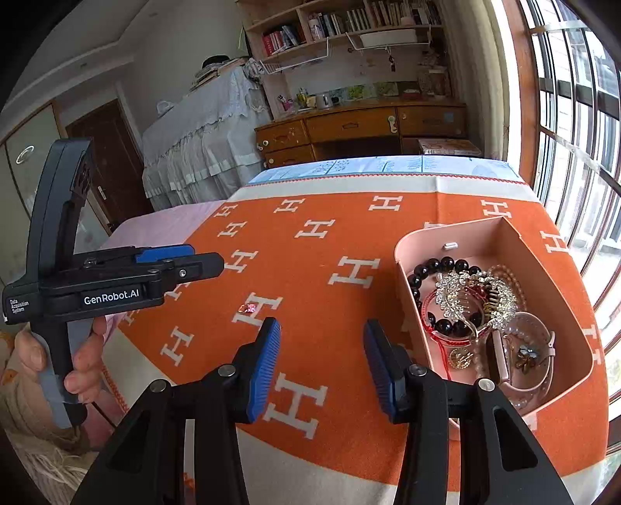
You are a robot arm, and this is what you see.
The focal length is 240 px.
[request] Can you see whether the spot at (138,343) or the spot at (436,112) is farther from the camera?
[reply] The spot at (436,112)
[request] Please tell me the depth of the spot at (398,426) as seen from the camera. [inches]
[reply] About 5.4 inches
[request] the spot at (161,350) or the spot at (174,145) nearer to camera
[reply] The spot at (161,350)
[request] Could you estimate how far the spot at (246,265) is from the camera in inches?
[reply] About 12.7 inches
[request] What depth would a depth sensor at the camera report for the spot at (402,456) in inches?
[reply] About 4.7 inches
